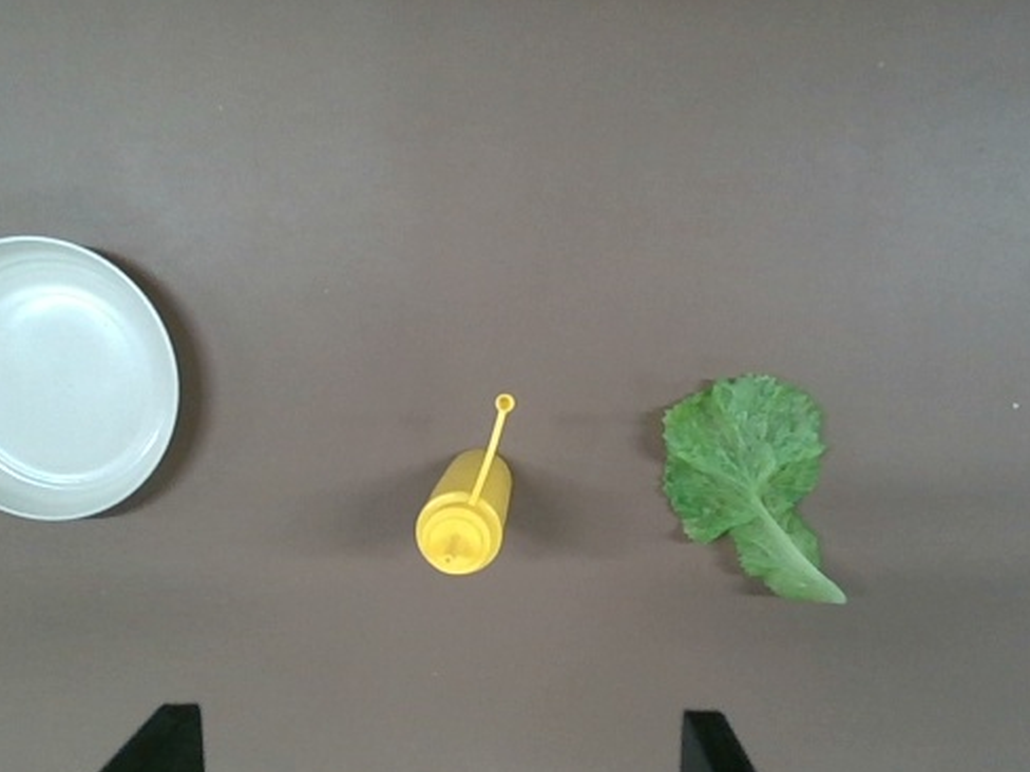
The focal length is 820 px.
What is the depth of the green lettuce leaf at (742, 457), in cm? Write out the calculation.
Real span ~ 14.3 cm
Edges: (732, 378), (758, 581)
Apparent span = sqrt((758 - 732)**2 + (581 - 378)**2) = 205 px
Depth = focal length * real span / apparent span = 820 * 14.3 / 205 = 57.2 cm
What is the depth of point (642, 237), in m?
0.555
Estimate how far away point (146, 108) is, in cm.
55.5
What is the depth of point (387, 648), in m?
0.611
